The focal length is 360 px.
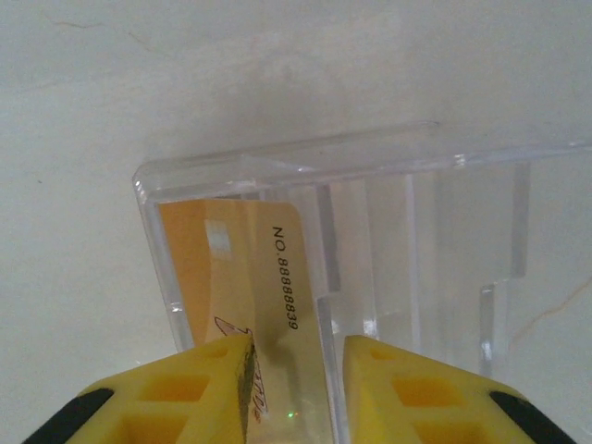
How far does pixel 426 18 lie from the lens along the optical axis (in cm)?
10.5

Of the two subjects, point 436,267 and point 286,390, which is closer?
point 286,390

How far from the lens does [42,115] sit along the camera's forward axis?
104mm

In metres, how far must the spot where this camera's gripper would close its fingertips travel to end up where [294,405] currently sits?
0.017

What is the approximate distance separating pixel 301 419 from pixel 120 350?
0.068 metres

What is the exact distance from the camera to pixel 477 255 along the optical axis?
0.126 metres

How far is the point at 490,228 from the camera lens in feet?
0.404

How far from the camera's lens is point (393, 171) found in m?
0.116

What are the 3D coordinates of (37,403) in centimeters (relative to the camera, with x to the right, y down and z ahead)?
(-9.2, 6.5, 13.0)

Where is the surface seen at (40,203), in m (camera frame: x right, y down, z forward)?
(-0.078, -0.006, 0.111)

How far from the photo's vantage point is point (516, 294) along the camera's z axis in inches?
5.16

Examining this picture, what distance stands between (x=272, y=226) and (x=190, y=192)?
39 millimetres

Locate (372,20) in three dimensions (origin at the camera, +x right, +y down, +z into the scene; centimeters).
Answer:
(2.2, -5.8, 10.4)

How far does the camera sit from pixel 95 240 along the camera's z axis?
115mm

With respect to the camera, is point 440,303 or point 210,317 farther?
point 440,303

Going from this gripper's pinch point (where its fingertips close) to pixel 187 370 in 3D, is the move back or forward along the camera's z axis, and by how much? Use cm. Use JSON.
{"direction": "back", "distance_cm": 2.3}

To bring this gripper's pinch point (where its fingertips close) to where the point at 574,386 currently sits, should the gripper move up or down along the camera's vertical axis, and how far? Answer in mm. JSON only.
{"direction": "down", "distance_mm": 32}

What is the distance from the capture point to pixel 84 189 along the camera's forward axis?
0.111m

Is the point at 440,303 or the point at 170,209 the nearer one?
the point at 170,209

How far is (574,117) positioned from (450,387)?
10.1 cm

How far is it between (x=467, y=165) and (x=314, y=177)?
1.96 inches

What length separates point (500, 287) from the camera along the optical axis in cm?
13.0

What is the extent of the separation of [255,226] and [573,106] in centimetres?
10.8

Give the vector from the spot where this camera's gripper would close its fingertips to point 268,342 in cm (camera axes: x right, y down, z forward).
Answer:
(-0.8, -0.2, 0.1)

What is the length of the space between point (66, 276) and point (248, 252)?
0.226 feet
